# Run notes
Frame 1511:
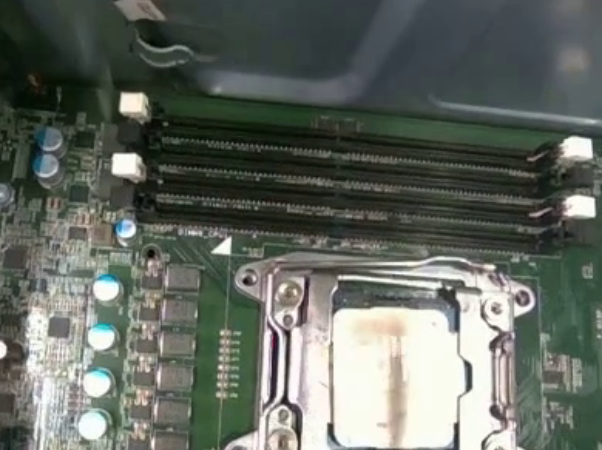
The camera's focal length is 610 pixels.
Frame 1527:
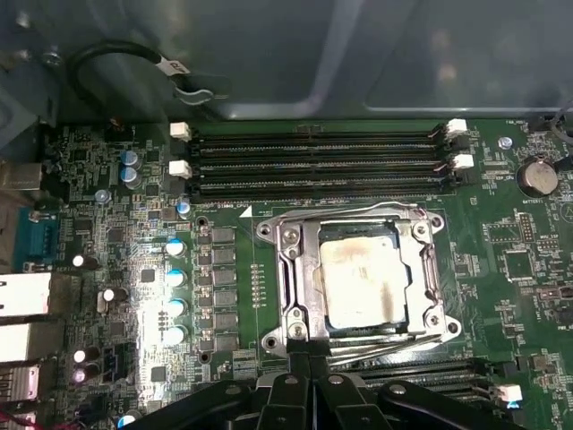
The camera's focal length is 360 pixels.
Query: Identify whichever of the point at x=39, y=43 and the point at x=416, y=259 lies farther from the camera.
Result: the point at x=416, y=259
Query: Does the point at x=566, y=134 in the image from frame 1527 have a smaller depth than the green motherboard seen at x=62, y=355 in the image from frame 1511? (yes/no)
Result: no
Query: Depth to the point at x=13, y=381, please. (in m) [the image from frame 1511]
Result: 0.18 m
